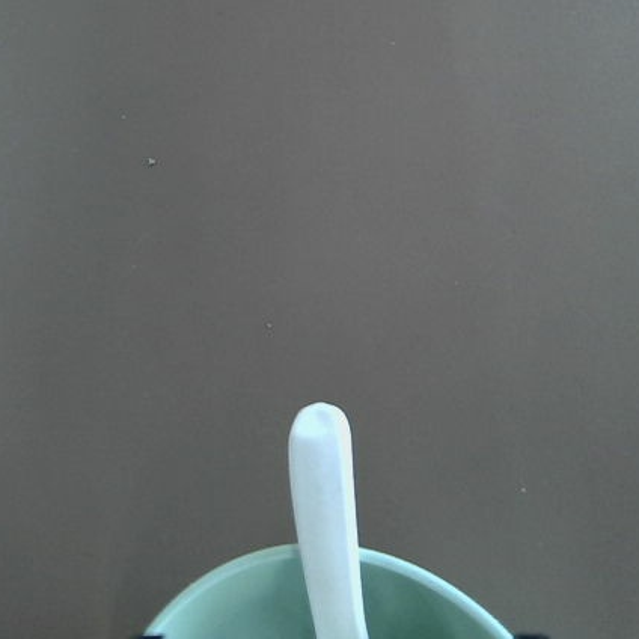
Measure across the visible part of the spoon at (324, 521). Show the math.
Actual size ≈ 1.7 cm
Opposite edges: (296, 524), (355, 519)
Apparent size = √((355 - 296)² + (524 - 519)²) = 59 px
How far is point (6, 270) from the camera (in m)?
0.319
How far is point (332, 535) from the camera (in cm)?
19.8
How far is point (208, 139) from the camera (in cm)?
30.7
